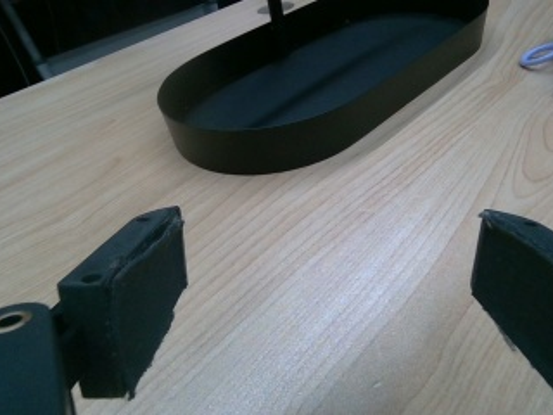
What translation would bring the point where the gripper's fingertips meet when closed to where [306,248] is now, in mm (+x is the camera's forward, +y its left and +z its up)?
(61, 1, -12)

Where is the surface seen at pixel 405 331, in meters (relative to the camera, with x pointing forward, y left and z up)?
(0.135, -0.047, -0.045)

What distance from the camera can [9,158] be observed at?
0.291 meters

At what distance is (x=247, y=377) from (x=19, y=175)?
232 millimetres

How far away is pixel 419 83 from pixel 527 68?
8.8 centimetres

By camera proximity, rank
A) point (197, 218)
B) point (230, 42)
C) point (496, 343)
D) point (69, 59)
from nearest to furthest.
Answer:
point (496, 343)
point (197, 218)
point (230, 42)
point (69, 59)

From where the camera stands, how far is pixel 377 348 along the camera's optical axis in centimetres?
13.2

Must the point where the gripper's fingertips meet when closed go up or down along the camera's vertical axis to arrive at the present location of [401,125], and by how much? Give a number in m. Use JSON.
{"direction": "up", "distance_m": 0.059}

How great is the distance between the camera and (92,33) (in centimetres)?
104.0

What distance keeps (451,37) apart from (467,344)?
0.220 meters

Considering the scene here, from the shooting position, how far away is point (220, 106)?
29.5 centimetres

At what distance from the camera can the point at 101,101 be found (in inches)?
13.69

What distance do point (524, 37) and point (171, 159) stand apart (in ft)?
0.995

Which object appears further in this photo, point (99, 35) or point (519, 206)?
point (99, 35)

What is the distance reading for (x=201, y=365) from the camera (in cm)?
13.9

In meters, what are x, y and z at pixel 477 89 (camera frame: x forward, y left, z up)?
(0.254, -0.140, 0.082)

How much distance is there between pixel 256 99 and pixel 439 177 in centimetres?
15.8

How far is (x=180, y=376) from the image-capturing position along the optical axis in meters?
0.137

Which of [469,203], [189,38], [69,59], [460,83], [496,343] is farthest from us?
[69,59]

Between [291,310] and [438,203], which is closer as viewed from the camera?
[291,310]

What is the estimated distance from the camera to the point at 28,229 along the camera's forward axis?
0.219 m

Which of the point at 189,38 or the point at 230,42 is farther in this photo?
the point at 189,38

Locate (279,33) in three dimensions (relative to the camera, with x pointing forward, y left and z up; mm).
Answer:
(335, -3, 156)

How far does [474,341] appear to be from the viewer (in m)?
0.128

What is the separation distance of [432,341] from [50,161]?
275 mm

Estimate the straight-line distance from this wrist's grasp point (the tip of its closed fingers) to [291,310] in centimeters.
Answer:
5.2

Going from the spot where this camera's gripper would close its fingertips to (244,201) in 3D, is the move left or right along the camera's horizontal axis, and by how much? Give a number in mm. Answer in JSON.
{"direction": "left", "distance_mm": 32}
